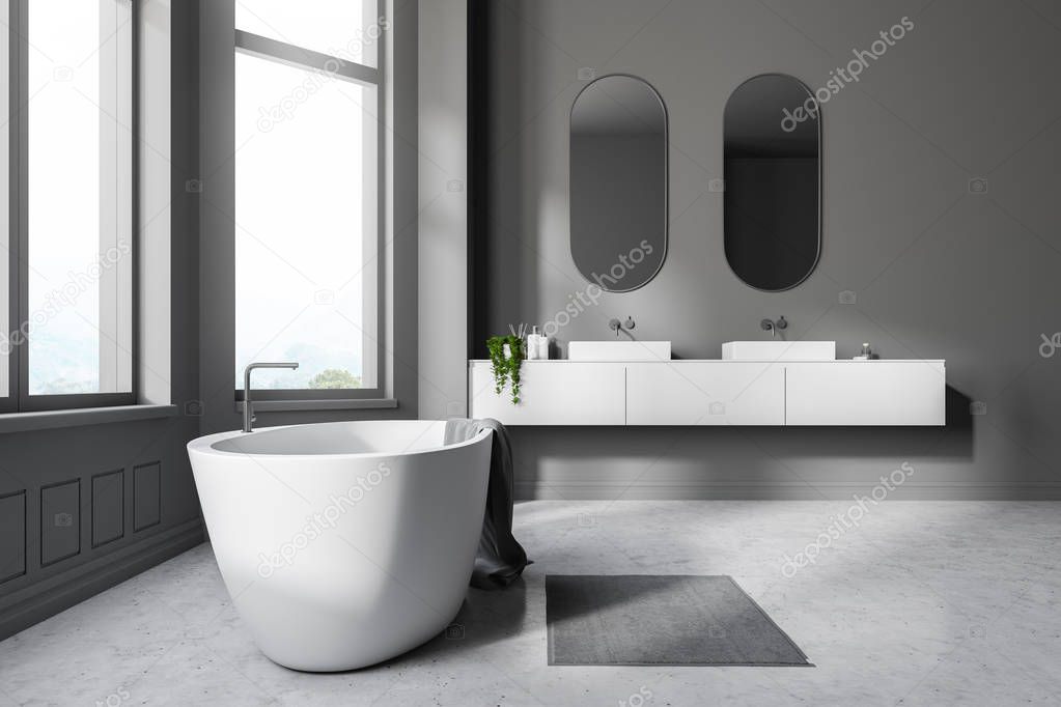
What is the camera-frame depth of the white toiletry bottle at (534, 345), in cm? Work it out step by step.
Opposite edges: (533, 326), (534, 360)
Real size across the view ~ 18.8 cm
Apparent size = sqrt((534 - 533)**2 + (360 - 326)**2) = 34 px
Focal length ~ 650 px
Depth = focal length * real size / apparent size = 650 * 18.8 / 34 = 359.4 cm
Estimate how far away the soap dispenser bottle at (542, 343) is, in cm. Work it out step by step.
Opposite edges: (542, 329), (541, 360)
Real size across the view ~ 17.0 cm
Apparent size = sqrt((542 - 541)**2 + (360 - 329)**2) = 31 px
Depth = focal length * real size / apparent size = 650 * 17.0 / 31 = 356.5 cm
